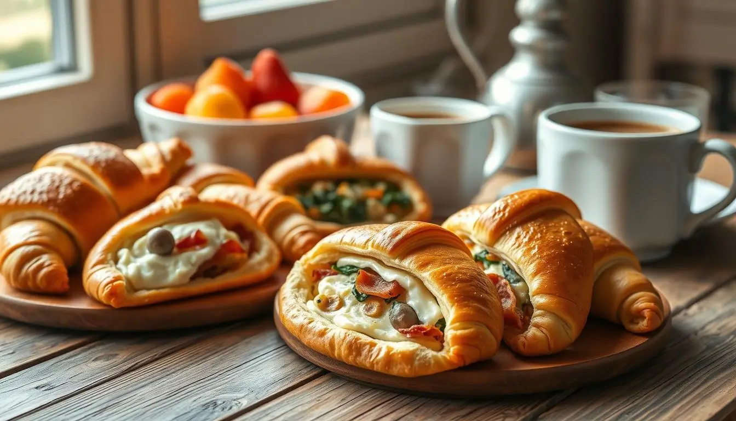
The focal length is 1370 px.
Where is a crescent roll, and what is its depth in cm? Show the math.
Position in the image: (392, 301)
Edges: (282, 288), (500, 314)
Apparent size = √((500 - 282)² + (314 - 288)²) = 220 px
True size ≈ 11.6 cm
Depth = focal length · true size / apparent size = 1370 · 11.6 / 220 = 72.2 cm
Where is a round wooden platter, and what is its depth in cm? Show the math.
Position in the image: (512, 367)
Edges: (300, 355), (662, 346)
Apparent size = √((662 - 300)² + (355 - 346)²) = 362 px
True size ≈ 18.9 cm
Depth = focal length · true size / apparent size = 1370 · 18.9 / 362 = 71.5 cm
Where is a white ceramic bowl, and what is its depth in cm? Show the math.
Position in the image: (244, 132)
Edges: (141, 132), (355, 121)
Apparent size = √((355 - 141)² + (132 - 121)²) = 214 px
True size ≈ 14.9 cm
Depth = focal length · true size / apparent size = 1370 · 14.9 / 214 = 95.4 cm
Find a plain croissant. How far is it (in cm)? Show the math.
Position in the image: (257, 205)
Edges: (192, 166), (316, 242)
Apparent size = √((316 - 192)² + (242 - 166)²) = 145 px
True size ≈ 9.0 cm
Depth = focal length · true size / apparent size = 1370 · 9.0 / 145 = 85.0 cm
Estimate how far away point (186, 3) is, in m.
1.107
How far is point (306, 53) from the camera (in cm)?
125.7
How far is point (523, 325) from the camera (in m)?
0.736
